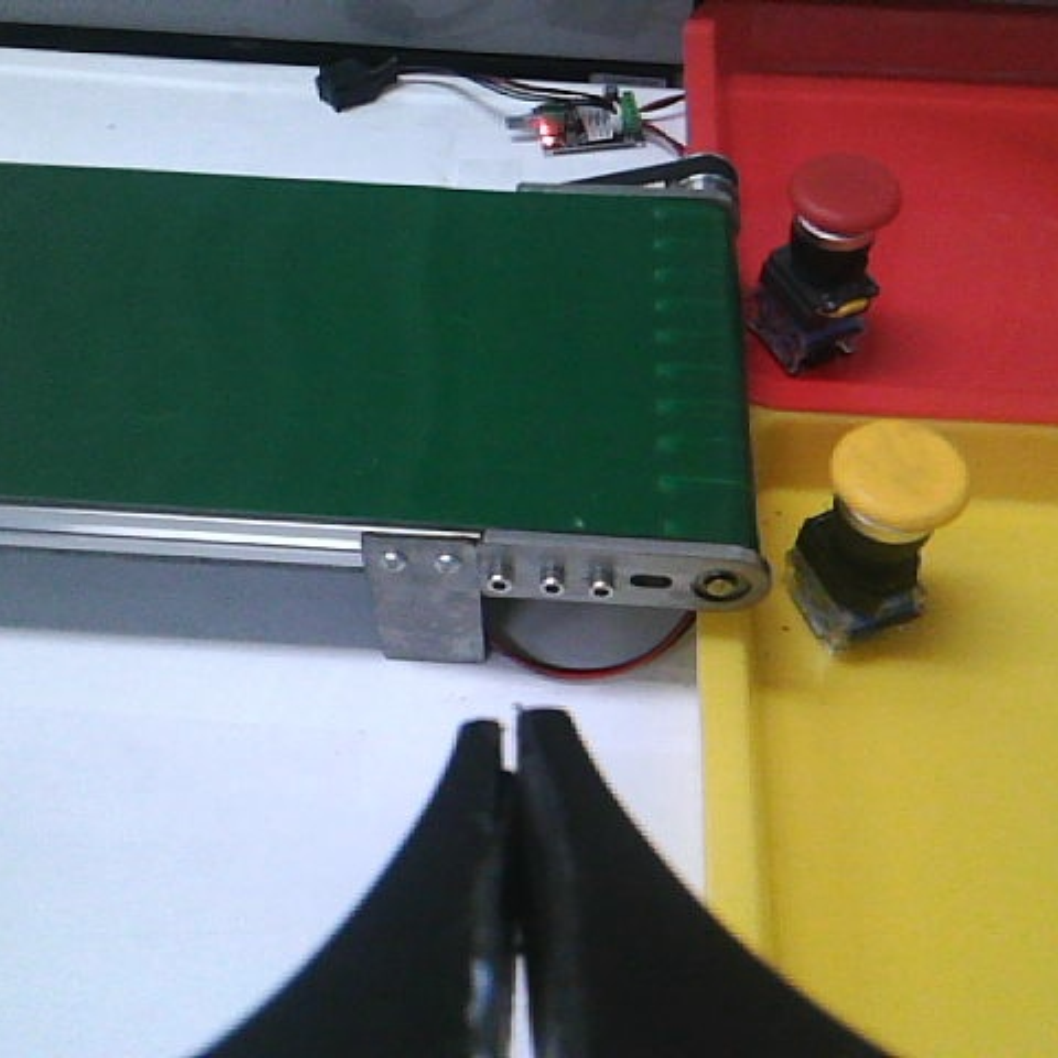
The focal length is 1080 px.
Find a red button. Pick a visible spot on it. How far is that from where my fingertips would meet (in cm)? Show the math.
Where the fingertips would meet: pixel (532, 801), depth: about 11.7 cm
Red button: pixel (843, 192), depth: about 36.9 cm
Ahead = object depth - fingertip depth = 36.9 - 11.7 = 25.2 cm
Right of the fingertips: about 11.1 cm
Down from the fingertips: about -13.7 cm
Straight-line distance = sqrt(ahead^2 + right^2 + down^2) = sqrt(25.2^2 + 11.1^2 + (-13.7)^2) = 30.8 cm
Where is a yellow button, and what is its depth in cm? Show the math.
Pixel: (895, 472)
Edge pixels: (845, 503), (954, 449)
Span in pixels = sqrt((954 - 845)^2 + (503 - 449)^2) = 122 px
True span: about 3.6 cm
Depth = focal length * true span / span in pixels = 1080 * 3.6 / 122 = 31.9 cm
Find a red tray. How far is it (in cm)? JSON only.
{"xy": [1043, 265], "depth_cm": 45.6}
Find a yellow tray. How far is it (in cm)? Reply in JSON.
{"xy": [964, 805], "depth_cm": 32.4}
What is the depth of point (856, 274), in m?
0.388
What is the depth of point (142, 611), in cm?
36.6
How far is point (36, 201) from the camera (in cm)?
38.1
